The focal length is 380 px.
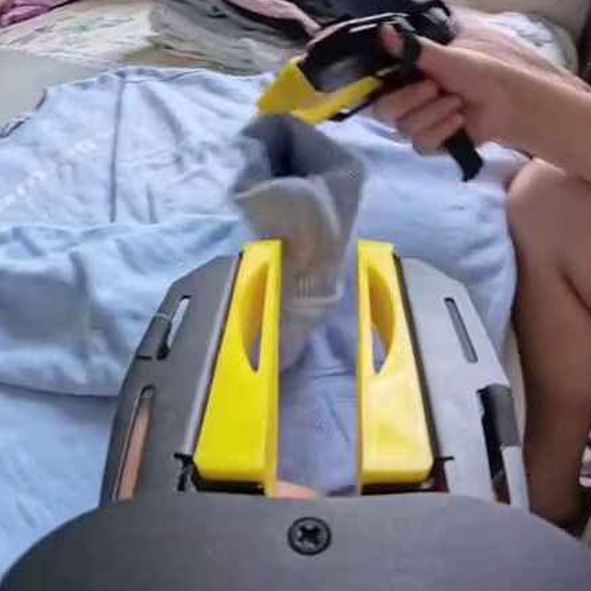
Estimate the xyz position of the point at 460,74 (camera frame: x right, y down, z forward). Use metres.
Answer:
(0.116, -0.152, 0.221)

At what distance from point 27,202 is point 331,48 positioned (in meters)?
0.369

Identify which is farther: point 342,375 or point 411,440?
point 342,375

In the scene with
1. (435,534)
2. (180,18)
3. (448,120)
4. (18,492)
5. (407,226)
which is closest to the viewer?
(435,534)

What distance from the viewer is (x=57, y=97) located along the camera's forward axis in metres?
0.517

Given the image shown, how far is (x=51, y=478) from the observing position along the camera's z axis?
20.0 cm

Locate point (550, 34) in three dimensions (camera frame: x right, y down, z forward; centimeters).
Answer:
(86.5, -85.1, 90.4)

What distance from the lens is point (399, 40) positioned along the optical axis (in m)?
0.201

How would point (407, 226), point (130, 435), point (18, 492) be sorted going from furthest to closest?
point (407, 226) → point (18, 492) → point (130, 435)

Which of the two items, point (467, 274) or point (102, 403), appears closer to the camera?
point (102, 403)

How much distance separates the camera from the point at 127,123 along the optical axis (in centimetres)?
45.1

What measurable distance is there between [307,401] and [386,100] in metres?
0.204

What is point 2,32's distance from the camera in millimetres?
1141

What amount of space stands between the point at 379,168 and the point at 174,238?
21.1 cm

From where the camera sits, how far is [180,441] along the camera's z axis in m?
0.069

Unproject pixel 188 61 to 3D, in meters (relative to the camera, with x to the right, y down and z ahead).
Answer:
(-0.216, -0.443, 0.635)

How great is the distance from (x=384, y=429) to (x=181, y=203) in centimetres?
31.0

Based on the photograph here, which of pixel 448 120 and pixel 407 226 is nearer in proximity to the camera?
pixel 448 120

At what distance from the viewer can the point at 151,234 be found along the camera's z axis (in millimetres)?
311

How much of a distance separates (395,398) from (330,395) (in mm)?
146

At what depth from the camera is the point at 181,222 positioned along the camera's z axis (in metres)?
0.316

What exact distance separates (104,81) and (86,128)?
178 mm

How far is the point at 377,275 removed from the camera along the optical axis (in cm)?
10.5
